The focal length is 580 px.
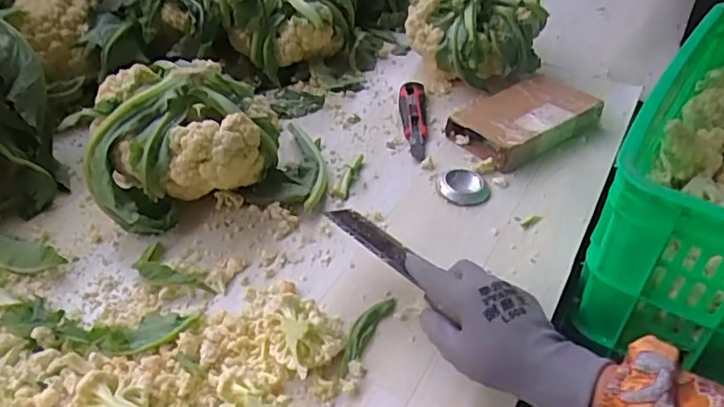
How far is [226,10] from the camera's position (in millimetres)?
893

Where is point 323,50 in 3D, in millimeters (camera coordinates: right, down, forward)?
(-64, -256, 965)

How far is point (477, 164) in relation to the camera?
2.494 ft

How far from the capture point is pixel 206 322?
529mm

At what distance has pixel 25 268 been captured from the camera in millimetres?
590

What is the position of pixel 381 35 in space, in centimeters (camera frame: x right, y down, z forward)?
(3.9, -32.9, 113.2)

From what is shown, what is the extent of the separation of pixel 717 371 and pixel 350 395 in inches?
13.69

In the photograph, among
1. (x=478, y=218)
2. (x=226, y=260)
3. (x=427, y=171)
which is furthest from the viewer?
(x=427, y=171)

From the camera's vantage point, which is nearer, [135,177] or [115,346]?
[115,346]

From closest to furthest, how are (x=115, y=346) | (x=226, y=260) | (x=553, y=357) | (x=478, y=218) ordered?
(x=553, y=357), (x=115, y=346), (x=226, y=260), (x=478, y=218)

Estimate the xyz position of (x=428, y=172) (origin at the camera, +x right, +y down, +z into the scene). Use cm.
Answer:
(8.6, -3.9, 74.3)

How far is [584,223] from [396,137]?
10.85 inches

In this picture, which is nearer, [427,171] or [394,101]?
[427,171]

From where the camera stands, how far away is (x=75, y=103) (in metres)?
0.83

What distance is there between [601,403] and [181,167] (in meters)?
0.44

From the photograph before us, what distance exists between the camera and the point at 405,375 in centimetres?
50.8

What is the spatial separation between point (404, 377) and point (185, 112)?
1.178 feet

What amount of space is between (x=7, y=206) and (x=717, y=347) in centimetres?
75.7

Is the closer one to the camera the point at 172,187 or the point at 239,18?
the point at 172,187

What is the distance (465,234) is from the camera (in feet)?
2.18

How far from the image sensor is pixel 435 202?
2.286 ft

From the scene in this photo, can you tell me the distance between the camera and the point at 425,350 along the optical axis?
526 millimetres

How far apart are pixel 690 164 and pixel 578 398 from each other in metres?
0.45
